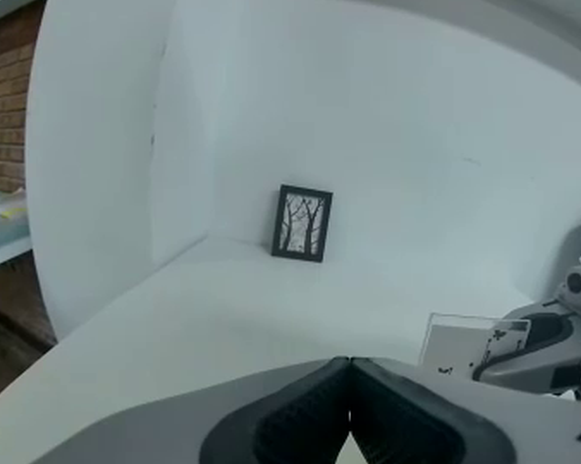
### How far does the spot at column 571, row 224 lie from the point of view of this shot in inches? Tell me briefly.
It's about 17.3in away.

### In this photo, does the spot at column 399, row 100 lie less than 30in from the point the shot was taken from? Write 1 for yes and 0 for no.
1

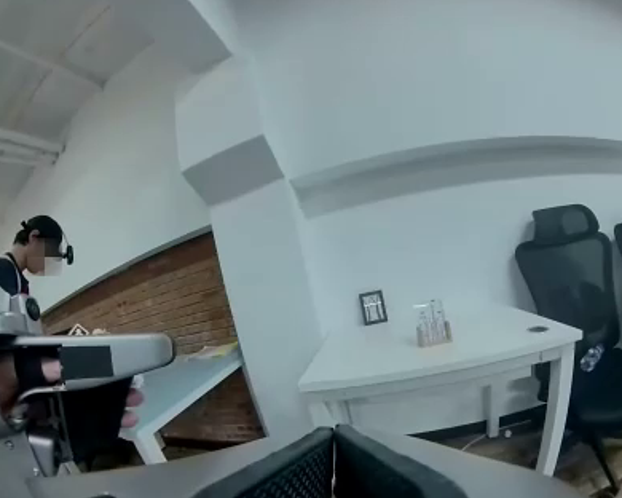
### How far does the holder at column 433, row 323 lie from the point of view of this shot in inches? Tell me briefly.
It's about 25.4in away.

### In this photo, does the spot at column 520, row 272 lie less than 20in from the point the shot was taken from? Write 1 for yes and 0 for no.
0

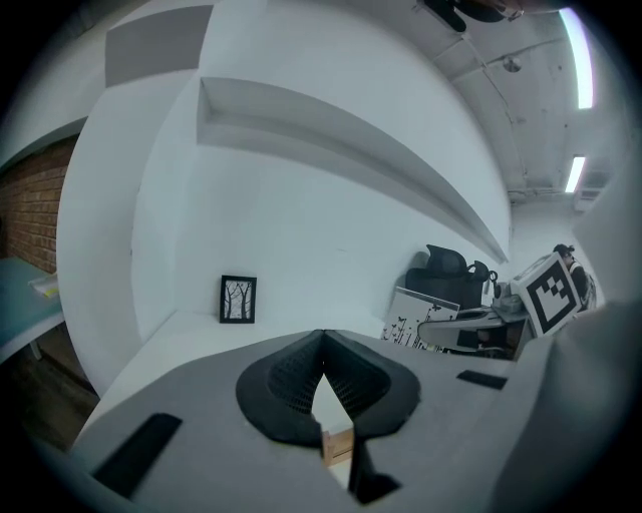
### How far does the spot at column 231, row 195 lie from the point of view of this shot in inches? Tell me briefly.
It's about 16.6in away.

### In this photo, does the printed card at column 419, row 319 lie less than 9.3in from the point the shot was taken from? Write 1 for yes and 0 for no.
1

